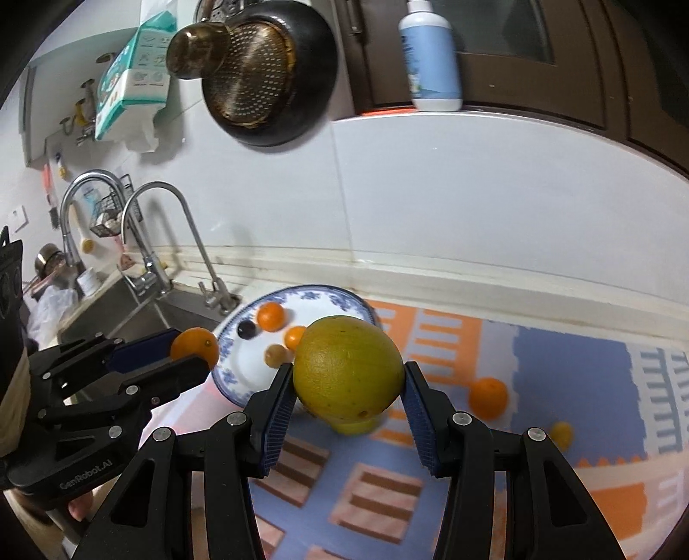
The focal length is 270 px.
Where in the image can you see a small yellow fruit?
[561,434]

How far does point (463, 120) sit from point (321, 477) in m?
0.37

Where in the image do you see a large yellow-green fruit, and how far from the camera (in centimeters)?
(349, 366), 9.5 centimeters

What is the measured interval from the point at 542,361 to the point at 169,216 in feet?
2.55

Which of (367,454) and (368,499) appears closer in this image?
(368,499)

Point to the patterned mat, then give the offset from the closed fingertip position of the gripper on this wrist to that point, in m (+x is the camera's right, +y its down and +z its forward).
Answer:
[560, 371], offset (0.241, 0.049, 0.094)

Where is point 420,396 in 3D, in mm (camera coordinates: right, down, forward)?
(25, 36, 88)

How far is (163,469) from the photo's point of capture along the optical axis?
4.7 cm

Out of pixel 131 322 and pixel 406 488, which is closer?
pixel 406 488

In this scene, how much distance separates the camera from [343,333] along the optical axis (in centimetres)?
10.4

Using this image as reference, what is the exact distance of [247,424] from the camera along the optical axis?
0.07 m

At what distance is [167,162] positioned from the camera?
41.7 centimetres

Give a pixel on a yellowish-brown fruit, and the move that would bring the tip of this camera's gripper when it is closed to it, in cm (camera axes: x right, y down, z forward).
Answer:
[277,354], offset (-8.2, 2.9, 15.9)

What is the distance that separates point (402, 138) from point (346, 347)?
0.26 m

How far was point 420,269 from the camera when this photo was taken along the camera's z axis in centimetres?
35.0

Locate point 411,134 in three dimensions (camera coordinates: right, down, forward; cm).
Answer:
(7.0, -18.0, 25.0)

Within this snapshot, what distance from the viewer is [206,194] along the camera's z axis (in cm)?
43.0

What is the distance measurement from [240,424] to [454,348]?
26.5 cm

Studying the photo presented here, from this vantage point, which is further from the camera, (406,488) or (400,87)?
(400,87)

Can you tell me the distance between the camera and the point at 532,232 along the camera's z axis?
0.835 feet

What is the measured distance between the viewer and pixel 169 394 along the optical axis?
10.8cm
